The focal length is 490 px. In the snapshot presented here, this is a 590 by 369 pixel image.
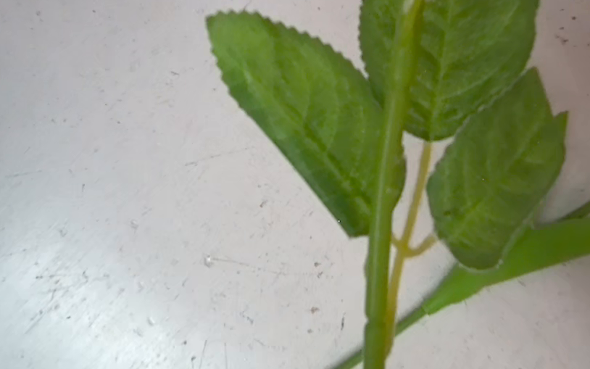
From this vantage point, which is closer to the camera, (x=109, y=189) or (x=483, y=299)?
(x=483, y=299)

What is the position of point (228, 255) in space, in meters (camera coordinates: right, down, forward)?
(-0.030, 0.032, 0.248)

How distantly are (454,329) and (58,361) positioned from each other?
0.189 meters

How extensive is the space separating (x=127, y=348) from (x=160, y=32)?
0.143 metres

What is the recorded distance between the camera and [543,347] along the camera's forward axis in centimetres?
22.9

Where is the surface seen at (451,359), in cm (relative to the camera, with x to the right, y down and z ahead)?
(7.8, 8.1, 23.4)

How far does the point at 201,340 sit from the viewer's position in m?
0.247

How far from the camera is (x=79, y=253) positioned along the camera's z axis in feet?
0.836

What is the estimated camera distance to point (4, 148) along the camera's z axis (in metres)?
0.261

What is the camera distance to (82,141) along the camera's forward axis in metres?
0.257

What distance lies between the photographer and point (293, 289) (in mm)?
244

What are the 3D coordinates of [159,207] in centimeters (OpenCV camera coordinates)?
(-6.3, 1.0, 25.2)

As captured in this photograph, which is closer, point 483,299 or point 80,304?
point 483,299

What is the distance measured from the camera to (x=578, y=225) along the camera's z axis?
8.89 inches

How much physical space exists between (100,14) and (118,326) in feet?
0.465

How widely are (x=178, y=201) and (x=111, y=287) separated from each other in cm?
4.8

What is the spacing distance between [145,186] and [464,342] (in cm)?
17.3

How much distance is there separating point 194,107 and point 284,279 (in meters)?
0.090

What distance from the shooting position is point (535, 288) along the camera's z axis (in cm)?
23.1

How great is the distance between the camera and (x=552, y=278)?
0.755ft
